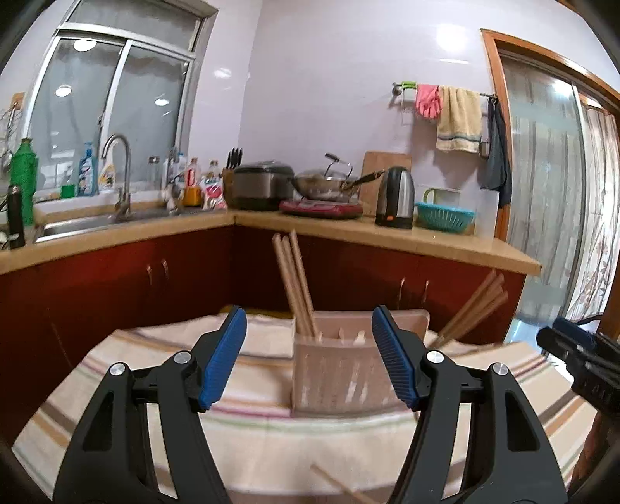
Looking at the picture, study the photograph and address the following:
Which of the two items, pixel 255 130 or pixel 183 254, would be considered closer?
pixel 183 254

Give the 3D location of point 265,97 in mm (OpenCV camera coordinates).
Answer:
(-321, -1090, 1437)

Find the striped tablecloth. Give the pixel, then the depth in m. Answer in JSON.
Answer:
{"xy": [256, 438], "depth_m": 0.232}

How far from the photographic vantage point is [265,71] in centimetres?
139.6

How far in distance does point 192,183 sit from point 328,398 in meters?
1.207

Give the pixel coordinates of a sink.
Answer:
(78, 225)

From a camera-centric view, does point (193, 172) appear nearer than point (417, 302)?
No

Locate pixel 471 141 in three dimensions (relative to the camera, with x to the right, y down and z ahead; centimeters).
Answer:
(76.8, -52.3, 86.7)

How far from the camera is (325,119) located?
1278 millimetres

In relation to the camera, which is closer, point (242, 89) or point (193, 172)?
point (193, 172)

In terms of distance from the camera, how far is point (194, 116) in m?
1.206

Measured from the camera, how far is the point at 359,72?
1113 mm

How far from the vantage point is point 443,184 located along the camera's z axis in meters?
1.054

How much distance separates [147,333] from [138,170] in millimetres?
1159

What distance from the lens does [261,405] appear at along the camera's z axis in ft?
0.956

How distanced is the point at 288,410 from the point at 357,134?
1310 millimetres

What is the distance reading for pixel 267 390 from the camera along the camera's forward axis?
1.062 ft

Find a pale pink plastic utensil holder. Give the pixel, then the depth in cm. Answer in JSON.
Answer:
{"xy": [333, 372], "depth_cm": 25.2}

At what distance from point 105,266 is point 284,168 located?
903 mm

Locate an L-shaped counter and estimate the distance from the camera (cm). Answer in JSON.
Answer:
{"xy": [388, 233], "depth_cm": 71.8}

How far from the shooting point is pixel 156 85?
3.390 ft
